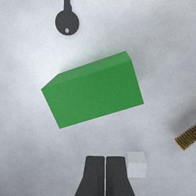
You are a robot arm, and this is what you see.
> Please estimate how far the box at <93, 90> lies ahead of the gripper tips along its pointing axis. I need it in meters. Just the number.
0.071
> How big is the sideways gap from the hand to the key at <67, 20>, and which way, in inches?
1.4 to the left
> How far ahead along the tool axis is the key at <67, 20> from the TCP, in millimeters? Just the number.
120
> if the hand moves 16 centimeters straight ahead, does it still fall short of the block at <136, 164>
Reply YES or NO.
NO.
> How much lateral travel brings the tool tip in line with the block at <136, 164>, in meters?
0.033 to the right
